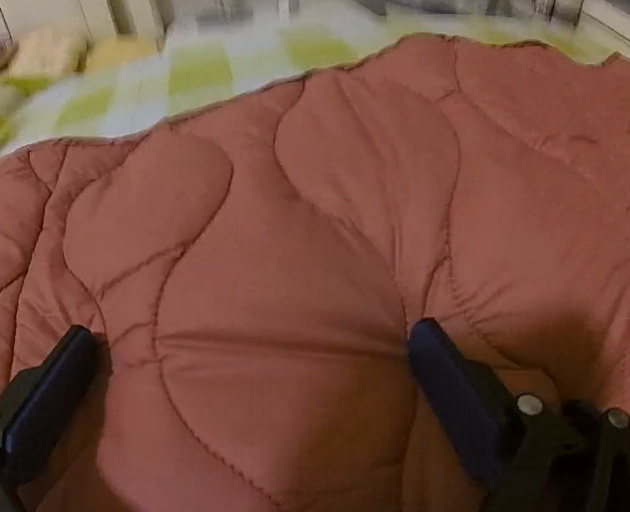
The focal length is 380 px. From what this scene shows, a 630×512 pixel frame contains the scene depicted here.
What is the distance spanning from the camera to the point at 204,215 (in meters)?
0.128

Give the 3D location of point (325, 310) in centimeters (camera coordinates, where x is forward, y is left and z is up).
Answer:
(11.5, -0.3, -1.7)

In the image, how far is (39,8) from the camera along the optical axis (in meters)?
0.657

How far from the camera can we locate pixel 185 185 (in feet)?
0.446

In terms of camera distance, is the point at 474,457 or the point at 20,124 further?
the point at 20,124

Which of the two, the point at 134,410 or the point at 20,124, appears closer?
the point at 134,410

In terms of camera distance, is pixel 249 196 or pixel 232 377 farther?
pixel 249 196

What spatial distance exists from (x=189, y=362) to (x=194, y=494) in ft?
0.126

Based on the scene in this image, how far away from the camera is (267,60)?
29.4cm

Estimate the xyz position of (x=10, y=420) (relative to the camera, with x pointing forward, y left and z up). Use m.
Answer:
(0.056, 0.063, -0.038)

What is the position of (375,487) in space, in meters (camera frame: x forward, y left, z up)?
(0.086, -0.018, -0.061)

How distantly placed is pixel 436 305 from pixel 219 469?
0.085 metres

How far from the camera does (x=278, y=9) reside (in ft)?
2.695

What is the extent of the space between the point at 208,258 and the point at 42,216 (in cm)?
8.7

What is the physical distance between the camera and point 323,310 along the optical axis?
11.5cm

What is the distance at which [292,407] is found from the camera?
9.5 centimetres

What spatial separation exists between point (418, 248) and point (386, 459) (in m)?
0.073

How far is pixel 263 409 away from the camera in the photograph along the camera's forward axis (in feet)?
0.308

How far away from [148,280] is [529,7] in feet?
2.399

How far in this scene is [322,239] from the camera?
0.426 feet

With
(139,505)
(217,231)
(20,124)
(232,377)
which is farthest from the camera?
(20,124)

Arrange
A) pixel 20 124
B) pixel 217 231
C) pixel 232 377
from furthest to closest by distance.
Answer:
pixel 20 124, pixel 217 231, pixel 232 377

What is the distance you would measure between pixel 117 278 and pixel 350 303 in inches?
3.07
